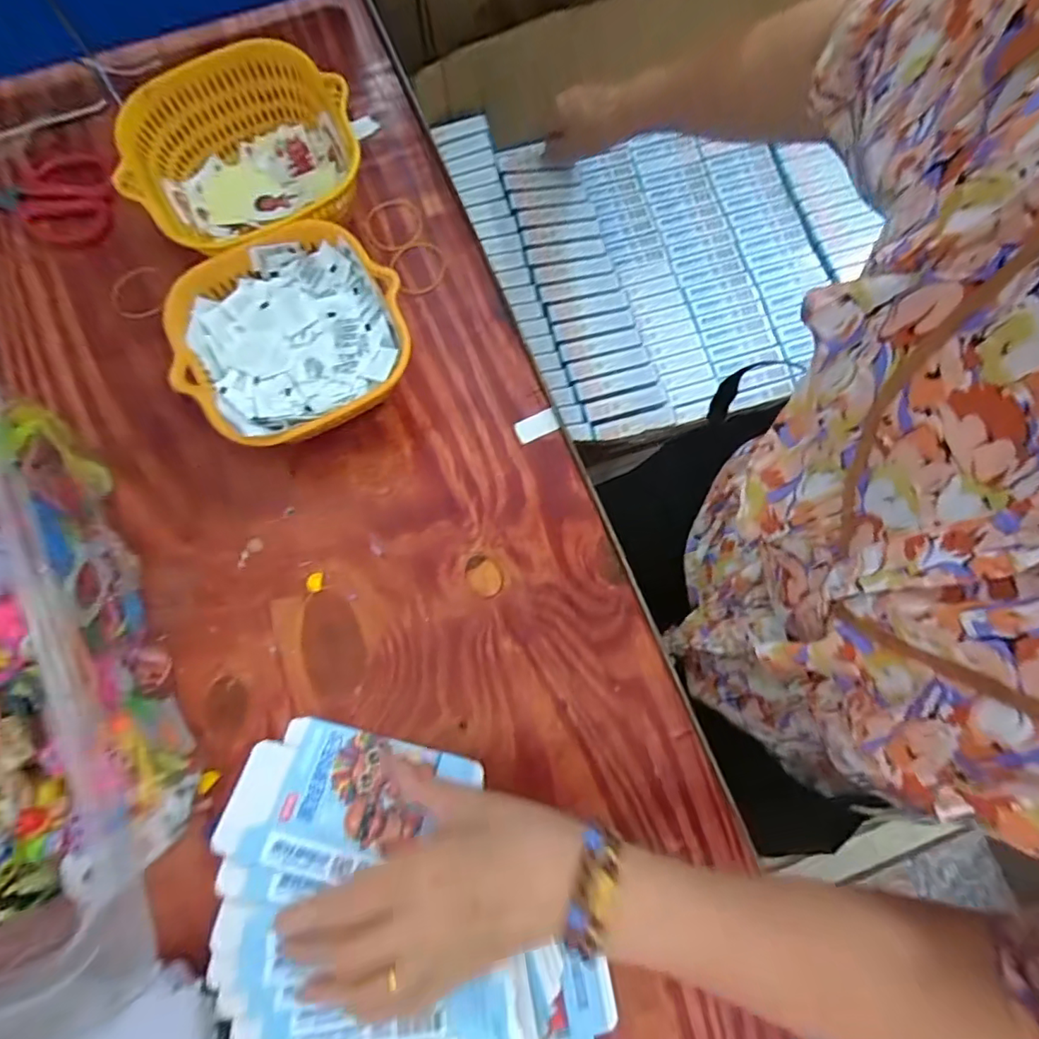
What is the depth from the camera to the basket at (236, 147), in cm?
39.7
